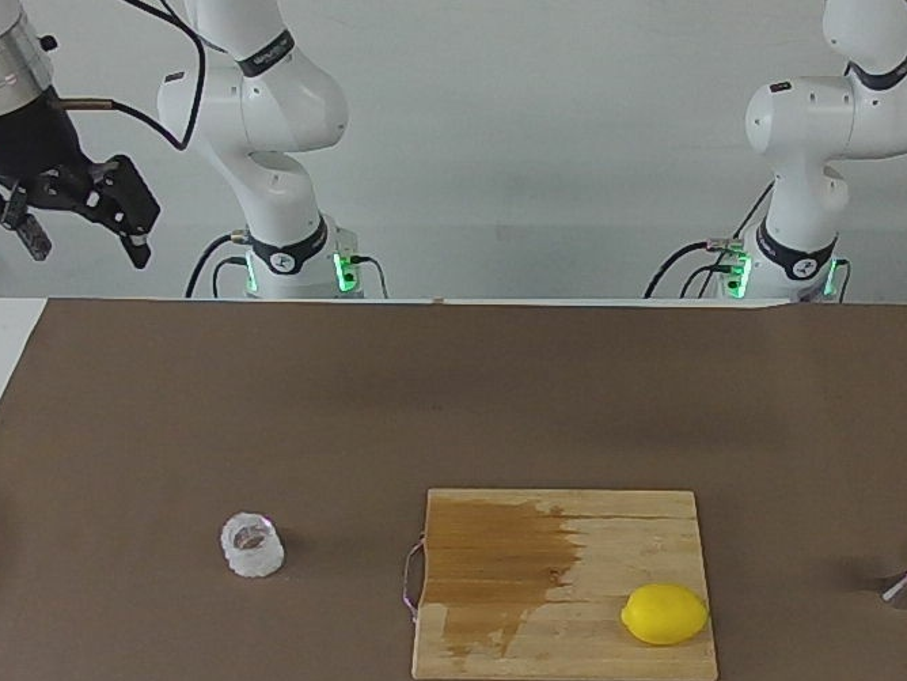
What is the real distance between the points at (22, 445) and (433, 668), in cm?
63.1
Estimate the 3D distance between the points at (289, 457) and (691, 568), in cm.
52.4
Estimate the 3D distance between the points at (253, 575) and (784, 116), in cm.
89.5
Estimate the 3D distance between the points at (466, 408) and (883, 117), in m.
0.68
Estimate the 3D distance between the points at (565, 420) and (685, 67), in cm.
89.9
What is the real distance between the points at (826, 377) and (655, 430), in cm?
26.4
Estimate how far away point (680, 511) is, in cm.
101.4
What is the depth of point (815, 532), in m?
1.02
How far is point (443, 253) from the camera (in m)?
1.98
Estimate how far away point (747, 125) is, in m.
1.15
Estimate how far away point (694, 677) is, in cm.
90.0
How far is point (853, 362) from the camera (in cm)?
117.2
